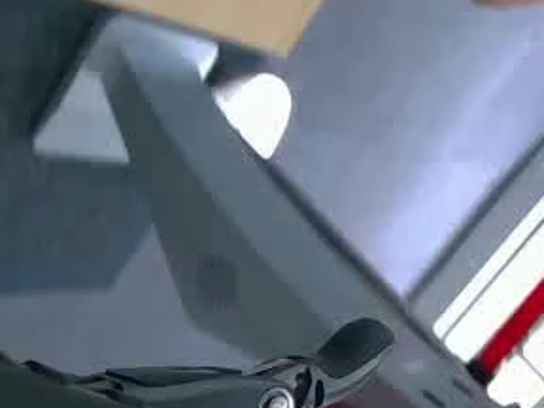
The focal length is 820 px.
The camera sees point (25, 72) at a depth of 5.4 ft.
Point (367, 40) appears at a camera distance of 7.3 ft.
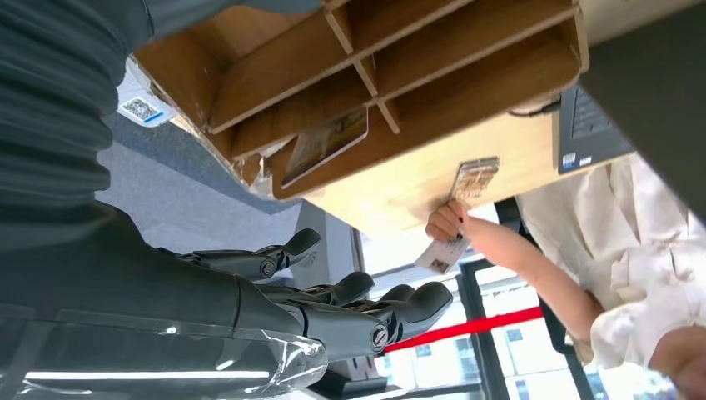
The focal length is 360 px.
The camera sees point (240, 235) at a depth of 8.0 ft.
Point (283, 117) appears at a camera distance of 0.7 ft.
